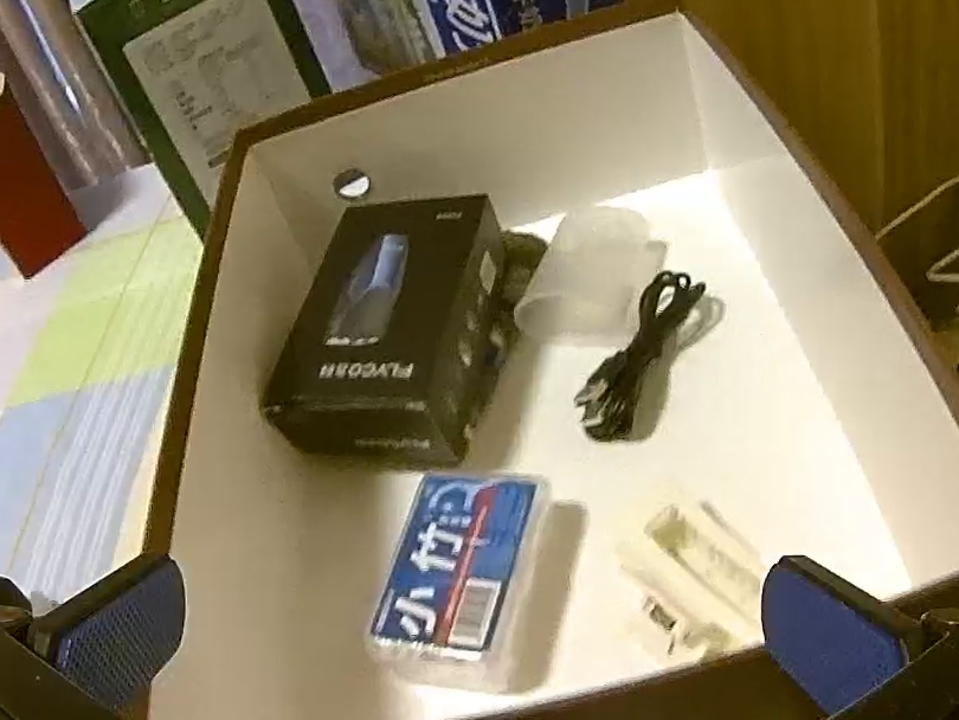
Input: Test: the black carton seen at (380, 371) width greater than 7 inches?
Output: no
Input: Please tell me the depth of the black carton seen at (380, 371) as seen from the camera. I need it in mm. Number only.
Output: 373
